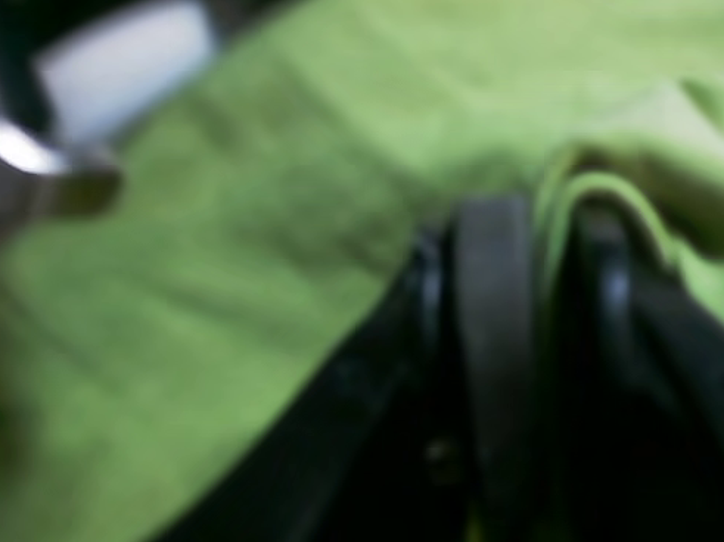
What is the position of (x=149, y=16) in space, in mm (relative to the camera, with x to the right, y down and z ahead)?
(-41, -51, 181)

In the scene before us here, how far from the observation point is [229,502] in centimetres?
7.0

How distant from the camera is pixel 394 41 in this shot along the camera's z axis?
17.2 centimetres

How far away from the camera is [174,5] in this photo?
181mm

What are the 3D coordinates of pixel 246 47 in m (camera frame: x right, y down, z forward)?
(-0.021, -0.045, 0.175)

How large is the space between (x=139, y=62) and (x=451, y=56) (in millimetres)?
63

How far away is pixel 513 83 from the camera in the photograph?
16.9 cm

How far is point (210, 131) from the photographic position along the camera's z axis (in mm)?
173

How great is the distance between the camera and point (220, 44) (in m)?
0.178

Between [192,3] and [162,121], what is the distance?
0.026 metres

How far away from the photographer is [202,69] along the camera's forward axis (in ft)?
0.579

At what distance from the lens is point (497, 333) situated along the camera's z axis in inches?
3.77

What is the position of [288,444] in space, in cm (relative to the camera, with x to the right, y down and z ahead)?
(-0.6, 1.6, 7.7)

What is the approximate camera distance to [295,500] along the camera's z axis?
69 mm
